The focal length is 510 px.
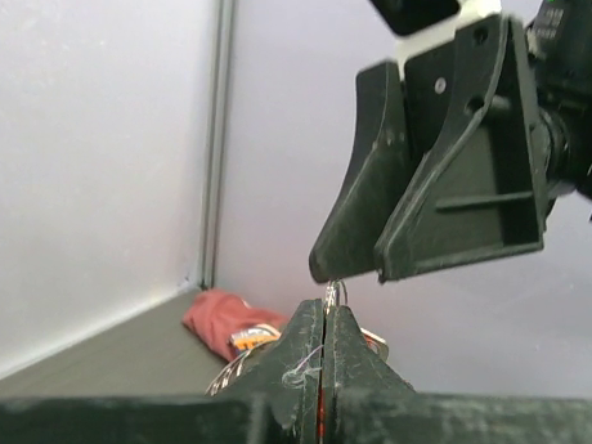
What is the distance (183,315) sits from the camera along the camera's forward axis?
95.1 cm

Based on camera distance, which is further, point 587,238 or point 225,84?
point 225,84

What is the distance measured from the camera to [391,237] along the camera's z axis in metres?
0.170

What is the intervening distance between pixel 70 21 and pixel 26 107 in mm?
129

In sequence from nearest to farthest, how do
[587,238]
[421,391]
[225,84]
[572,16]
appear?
[572,16], [587,238], [421,391], [225,84]

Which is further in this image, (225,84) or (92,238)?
(225,84)

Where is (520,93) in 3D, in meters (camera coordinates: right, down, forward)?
(0.091, -0.052, 0.202)

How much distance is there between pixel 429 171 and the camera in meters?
0.186

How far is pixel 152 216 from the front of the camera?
93.1cm

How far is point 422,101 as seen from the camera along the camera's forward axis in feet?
0.798

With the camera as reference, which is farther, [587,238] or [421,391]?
[421,391]

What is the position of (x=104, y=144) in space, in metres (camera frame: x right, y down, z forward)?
(-0.293, -0.118, 0.804)

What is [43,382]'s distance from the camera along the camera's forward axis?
740 millimetres

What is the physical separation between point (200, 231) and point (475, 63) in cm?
89.2

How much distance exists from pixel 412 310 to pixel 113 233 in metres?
0.524

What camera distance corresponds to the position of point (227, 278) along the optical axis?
107.4 centimetres

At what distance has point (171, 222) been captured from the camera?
97.5cm

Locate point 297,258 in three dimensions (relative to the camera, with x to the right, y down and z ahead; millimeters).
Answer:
(4, 69, 959)

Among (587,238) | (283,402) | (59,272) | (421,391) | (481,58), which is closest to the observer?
(283,402)

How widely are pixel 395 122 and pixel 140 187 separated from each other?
720 millimetres

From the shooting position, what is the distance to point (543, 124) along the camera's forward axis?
0.243 m

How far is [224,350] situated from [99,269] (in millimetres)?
253

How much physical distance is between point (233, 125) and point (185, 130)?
90mm
